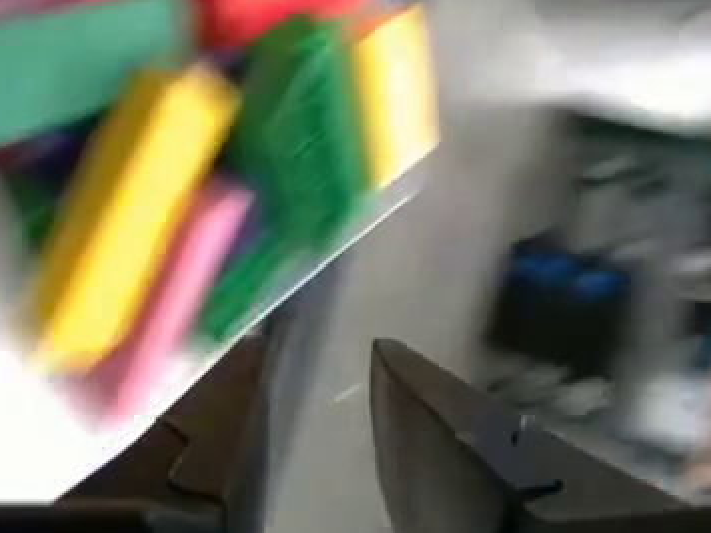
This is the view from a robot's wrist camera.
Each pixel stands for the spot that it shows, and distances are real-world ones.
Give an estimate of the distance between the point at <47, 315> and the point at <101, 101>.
Going straight from the point at <47, 315> to the point at <101, 101> covers 5.3 centimeters.
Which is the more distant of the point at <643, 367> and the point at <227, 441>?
Comparing how far the point at <643, 367> and the point at <227, 441> are from the camera, the farther is the point at <643, 367>.
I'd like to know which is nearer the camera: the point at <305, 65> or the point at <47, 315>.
In this photo, of the point at <305, 65> and the point at <47, 315>, the one closer to the camera is the point at <47, 315>.
